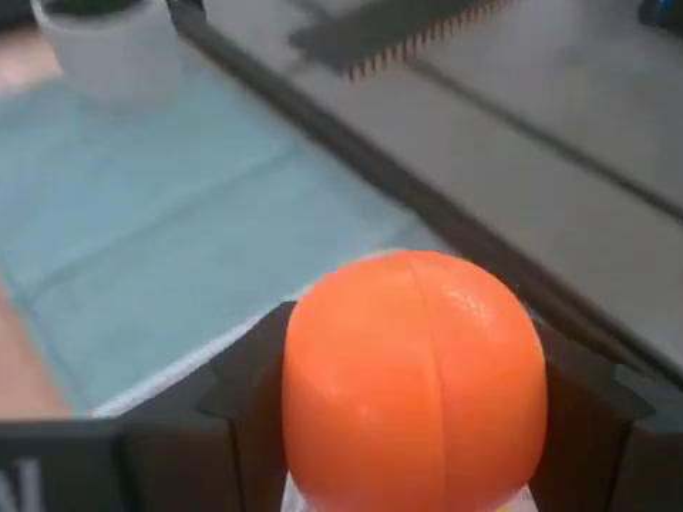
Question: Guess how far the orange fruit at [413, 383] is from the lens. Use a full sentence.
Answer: From the lens, the orange fruit at [413, 383] is about 0.074m away.

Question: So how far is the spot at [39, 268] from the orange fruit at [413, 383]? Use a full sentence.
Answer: Taking depth into account, the spot at [39, 268] and the orange fruit at [413, 383] are 0.309m apart.

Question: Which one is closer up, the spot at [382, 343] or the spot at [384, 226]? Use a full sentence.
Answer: Looking at the spot at [382, 343] and the spot at [384, 226], what sits nearer the lens is the spot at [382, 343].

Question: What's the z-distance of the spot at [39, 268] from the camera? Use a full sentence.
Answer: Along the camera's viewing axis, the spot at [39, 268] is 0.303m out.

